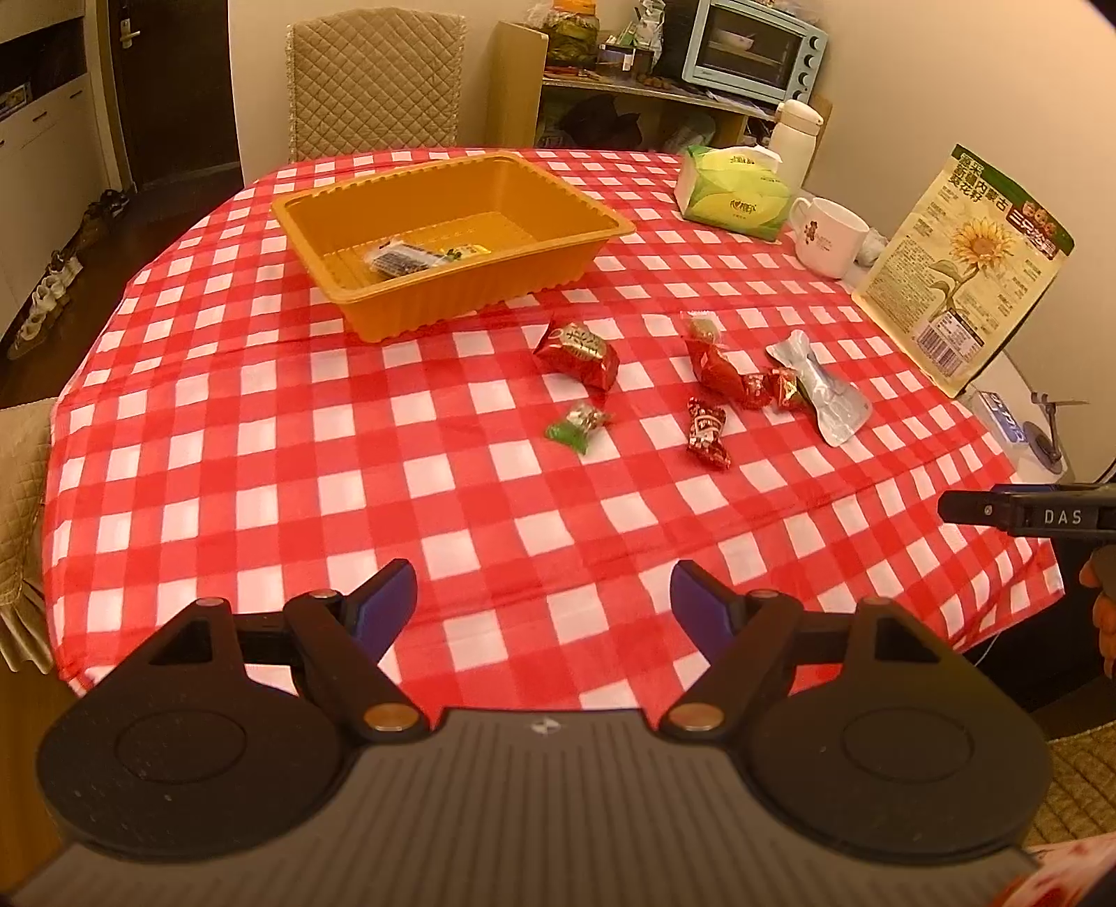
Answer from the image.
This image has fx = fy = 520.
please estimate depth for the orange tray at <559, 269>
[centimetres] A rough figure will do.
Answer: 43 cm
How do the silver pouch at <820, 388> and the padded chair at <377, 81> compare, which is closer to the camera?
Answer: the silver pouch
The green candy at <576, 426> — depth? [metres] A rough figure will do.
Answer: 0.34 m
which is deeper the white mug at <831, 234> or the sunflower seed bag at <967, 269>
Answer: the white mug
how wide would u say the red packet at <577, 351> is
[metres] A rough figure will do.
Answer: 0.04 m
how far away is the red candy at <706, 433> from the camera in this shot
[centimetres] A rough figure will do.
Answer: 34 cm
